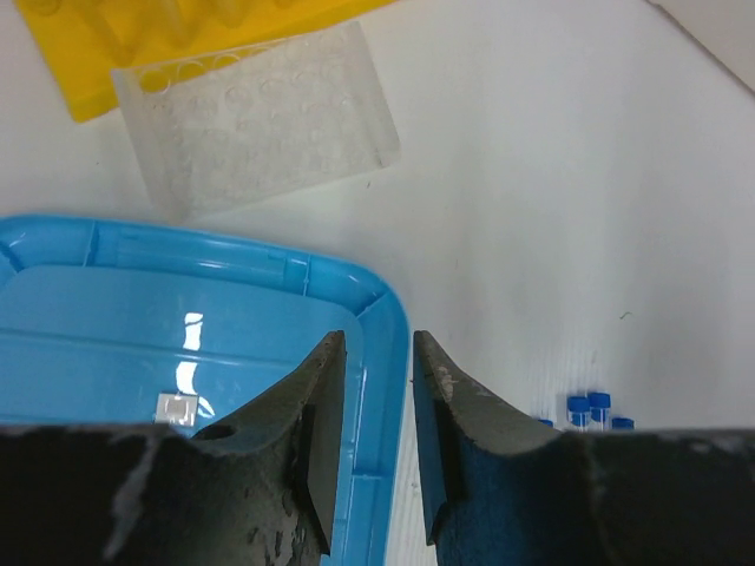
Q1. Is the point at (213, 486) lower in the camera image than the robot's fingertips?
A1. Yes.

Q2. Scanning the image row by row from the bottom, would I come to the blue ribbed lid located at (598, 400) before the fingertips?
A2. Yes.

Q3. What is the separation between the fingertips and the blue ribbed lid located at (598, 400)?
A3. It measures 0.202 m.

